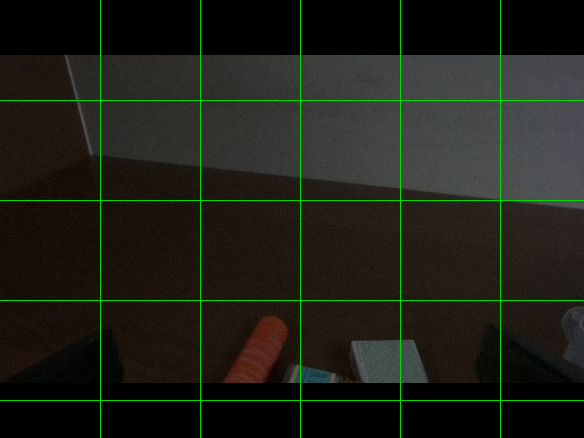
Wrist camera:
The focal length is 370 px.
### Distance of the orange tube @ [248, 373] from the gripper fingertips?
around 18.7 cm

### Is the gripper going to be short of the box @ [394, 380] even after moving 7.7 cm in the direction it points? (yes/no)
yes

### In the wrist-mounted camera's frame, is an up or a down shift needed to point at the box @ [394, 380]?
down

